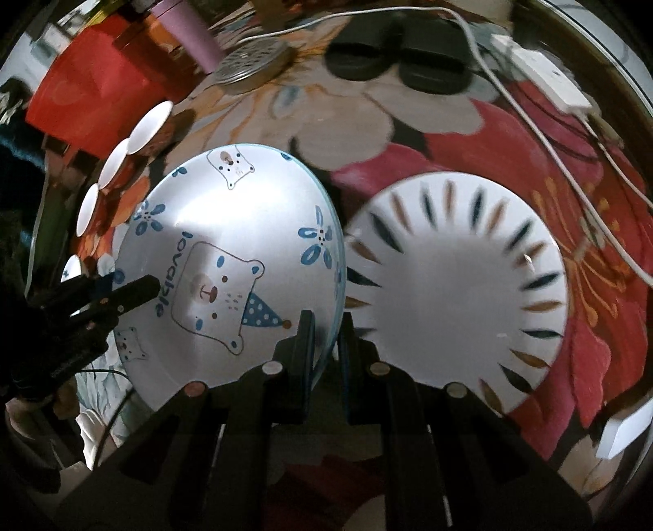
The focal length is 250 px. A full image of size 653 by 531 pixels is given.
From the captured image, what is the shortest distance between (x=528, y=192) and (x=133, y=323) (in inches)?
14.58

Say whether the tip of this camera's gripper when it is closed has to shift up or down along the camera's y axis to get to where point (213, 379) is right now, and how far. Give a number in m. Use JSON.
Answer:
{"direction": "down", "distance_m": 0.042}

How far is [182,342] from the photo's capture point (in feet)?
0.517

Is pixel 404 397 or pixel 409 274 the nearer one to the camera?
pixel 404 397

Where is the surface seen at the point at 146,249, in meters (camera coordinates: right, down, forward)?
(-0.144, -0.009, 0.170)

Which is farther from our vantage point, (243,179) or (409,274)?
(409,274)

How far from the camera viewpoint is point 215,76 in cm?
30.5

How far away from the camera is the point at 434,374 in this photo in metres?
0.165

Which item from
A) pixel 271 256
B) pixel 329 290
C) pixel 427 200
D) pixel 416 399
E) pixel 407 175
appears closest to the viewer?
pixel 416 399

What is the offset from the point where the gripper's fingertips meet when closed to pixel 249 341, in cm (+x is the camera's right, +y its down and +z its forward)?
(-4.5, 1.3, 1.4)

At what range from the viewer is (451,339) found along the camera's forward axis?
6.61 inches

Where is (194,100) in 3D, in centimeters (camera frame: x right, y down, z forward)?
(-24.6, -30.6, 36.4)

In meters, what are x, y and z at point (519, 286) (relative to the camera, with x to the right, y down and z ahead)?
(0.162, 0.022, 0.159)

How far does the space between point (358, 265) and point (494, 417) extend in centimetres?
15.2

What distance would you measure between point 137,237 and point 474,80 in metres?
0.418

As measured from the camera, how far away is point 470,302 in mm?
172

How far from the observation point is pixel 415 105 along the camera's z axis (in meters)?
0.233

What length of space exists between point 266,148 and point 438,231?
145mm

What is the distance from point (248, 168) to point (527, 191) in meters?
0.253

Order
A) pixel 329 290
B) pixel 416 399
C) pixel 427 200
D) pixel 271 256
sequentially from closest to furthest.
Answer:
1. pixel 416 399
2. pixel 329 290
3. pixel 271 256
4. pixel 427 200

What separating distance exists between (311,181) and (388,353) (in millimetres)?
133

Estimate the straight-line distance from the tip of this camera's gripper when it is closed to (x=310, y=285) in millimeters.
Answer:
25

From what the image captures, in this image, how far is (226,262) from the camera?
6.42 inches

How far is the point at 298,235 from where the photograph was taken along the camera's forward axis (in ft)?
0.482

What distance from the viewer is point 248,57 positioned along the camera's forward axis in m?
0.297

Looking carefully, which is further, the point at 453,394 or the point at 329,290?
the point at 329,290

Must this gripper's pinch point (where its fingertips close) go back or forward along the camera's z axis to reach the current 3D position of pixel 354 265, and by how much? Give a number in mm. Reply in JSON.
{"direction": "forward", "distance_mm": 64}
